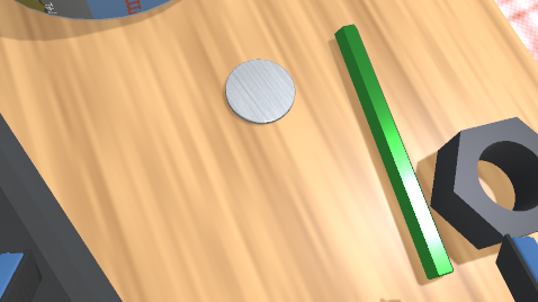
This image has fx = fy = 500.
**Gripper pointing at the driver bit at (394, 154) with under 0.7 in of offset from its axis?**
No

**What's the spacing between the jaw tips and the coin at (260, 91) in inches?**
2.4

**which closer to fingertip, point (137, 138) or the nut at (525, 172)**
point (137, 138)

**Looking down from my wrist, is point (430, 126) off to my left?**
No

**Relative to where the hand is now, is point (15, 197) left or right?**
left

